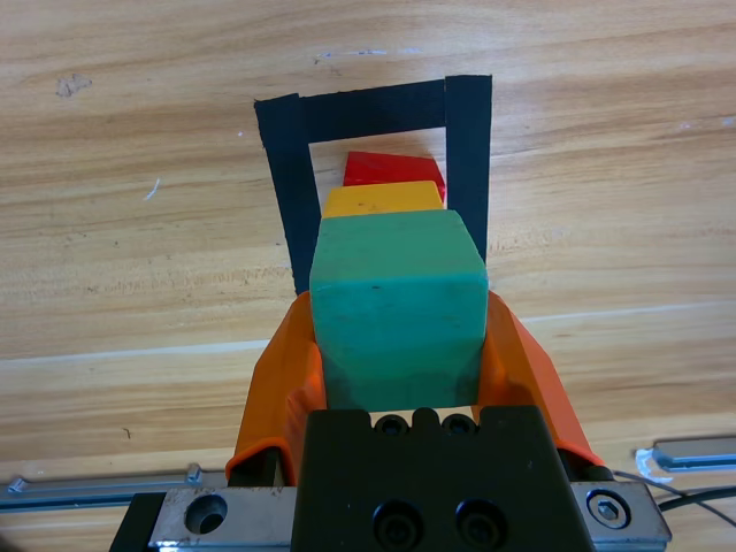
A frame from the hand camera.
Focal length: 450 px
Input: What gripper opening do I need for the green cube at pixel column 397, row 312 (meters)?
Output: 0.041 m
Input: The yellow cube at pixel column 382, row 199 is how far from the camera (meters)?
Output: 0.157 m
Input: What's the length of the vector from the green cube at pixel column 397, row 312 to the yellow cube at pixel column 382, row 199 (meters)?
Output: 0.061 m
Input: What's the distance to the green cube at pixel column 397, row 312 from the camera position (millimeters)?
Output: 108 mm
